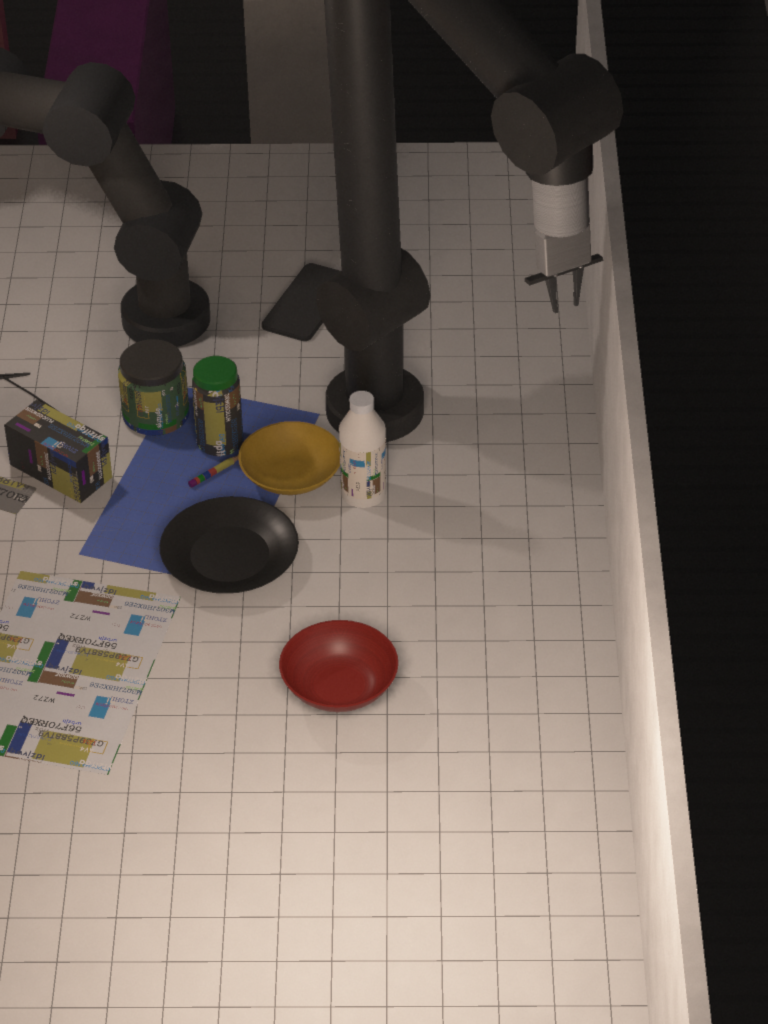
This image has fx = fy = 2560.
depth reading for pixel (20, 689): 3.07 m
lens-to-pixel (404, 218) distance: 3.73 m
farther-by pixel (84, 53) vs the pen @ (212, 471): 1.44 m
est. distance the jar @ (217, 406) to the bowl @ (338, 665): 0.42 m
farther from camera (the jar @ (217, 406) vs pixel (633, 78)): pixel (633, 78)
estimated 3D distance, the pen @ (212, 471) to pixel (84, 53): 1.68 m
the bowl @ (338, 665) observed depth: 3.08 m
